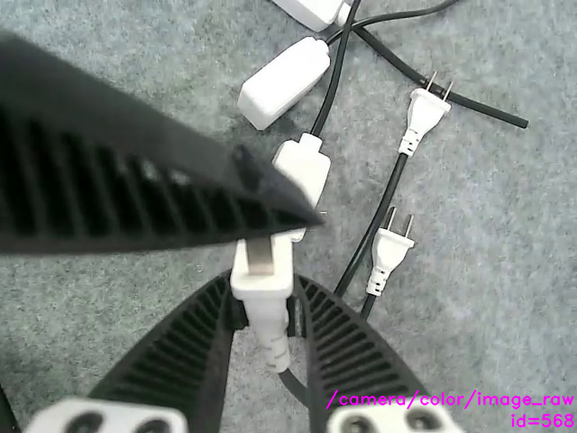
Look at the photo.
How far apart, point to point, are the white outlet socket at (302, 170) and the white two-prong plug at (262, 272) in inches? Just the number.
4.5
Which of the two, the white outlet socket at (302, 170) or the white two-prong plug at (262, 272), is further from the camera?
white outlet socket
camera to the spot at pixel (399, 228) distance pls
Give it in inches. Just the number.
9.8
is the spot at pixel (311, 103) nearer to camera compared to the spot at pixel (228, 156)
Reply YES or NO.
NO
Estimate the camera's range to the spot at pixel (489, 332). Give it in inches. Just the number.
10.4
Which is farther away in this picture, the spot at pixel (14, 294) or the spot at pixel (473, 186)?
spot at pixel (473, 186)
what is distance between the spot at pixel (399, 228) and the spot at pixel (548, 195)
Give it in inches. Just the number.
4.5
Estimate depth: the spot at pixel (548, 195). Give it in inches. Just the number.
10.9
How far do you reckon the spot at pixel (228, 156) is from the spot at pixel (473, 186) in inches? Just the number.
9.2
